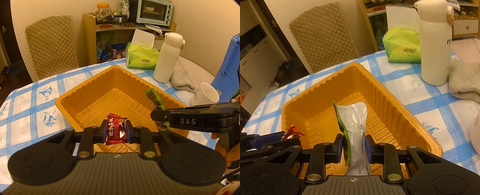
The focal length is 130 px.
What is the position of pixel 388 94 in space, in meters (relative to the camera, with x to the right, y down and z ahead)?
(0.047, -0.006, 0.224)

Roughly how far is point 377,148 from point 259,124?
0.504 meters

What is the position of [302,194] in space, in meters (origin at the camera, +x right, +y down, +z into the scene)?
(-0.023, 0.039, 0.041)

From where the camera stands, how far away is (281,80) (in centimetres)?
245.8

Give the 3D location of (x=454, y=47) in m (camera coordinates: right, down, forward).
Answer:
(0.322, -0.175, 0.365)

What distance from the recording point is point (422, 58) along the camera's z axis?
0.275 m

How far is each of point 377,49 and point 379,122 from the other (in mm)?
724

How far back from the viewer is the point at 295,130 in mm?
185

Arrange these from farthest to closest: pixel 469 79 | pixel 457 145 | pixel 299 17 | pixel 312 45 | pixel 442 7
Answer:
pixel 312 45 > pixel 299 17 > pixel 469 79 > pixel 457 145 > pixel 442 7

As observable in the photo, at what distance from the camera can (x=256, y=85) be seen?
1904 mm

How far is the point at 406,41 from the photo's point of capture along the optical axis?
12.96 inches

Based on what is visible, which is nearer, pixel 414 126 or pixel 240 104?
pixel 414 126

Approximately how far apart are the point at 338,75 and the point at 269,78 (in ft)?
8.608

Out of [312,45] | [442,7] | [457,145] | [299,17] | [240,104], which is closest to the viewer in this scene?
[442,7]

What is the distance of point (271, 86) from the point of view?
2.223m

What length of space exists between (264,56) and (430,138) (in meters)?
2.990

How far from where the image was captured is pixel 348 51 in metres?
1.051

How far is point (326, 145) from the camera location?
3.58 inches

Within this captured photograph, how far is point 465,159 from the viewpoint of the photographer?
0.162m

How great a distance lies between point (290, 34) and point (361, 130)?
4.382 ft

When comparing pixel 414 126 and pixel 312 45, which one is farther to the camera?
pixel 312 45

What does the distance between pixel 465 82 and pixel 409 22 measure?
20.2 centimetres

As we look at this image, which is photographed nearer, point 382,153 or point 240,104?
point 382,153
